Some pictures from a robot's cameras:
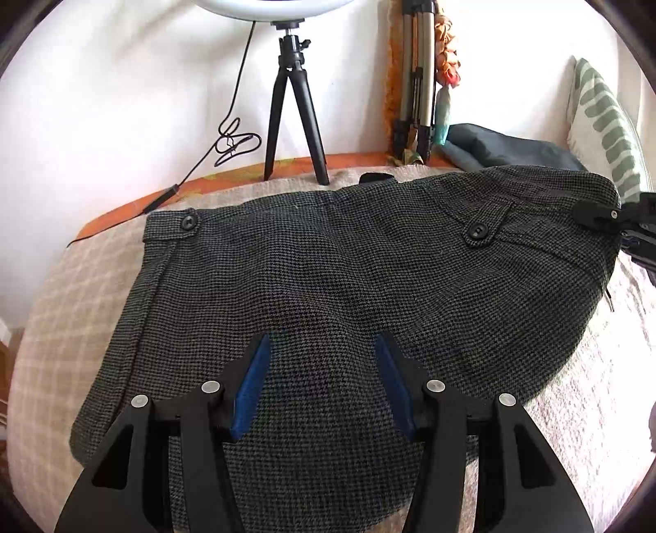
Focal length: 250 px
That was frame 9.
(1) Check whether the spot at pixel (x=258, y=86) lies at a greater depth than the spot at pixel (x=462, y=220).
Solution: yes
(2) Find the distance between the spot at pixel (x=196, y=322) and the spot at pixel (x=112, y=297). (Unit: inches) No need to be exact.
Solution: ~5 in
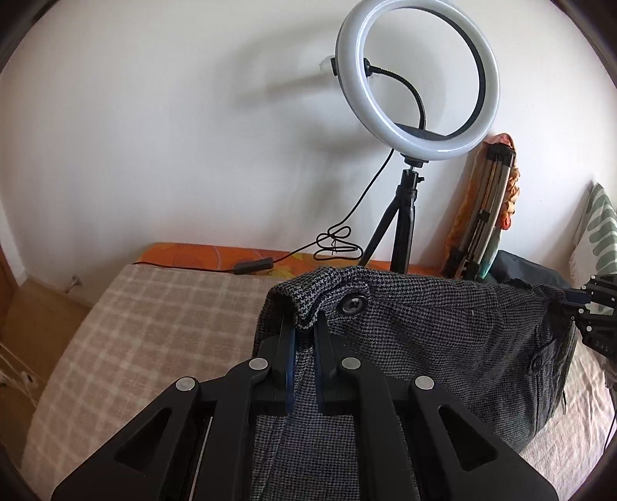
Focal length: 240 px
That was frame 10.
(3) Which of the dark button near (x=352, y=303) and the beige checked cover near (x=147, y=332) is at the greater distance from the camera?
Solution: the beige checked cover
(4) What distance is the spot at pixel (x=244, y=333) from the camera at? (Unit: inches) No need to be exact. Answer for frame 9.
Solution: ~6 in
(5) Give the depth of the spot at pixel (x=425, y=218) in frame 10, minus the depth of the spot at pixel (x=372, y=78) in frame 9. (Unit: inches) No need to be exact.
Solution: 4 in
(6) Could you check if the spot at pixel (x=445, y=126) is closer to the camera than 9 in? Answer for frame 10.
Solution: no
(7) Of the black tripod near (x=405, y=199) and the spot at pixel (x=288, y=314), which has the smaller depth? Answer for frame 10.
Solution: the spot at pixel (x=288, y=314)
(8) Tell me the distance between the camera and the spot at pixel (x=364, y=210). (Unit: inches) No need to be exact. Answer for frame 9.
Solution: ~9 in
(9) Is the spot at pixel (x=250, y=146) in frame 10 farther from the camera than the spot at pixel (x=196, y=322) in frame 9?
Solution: yes
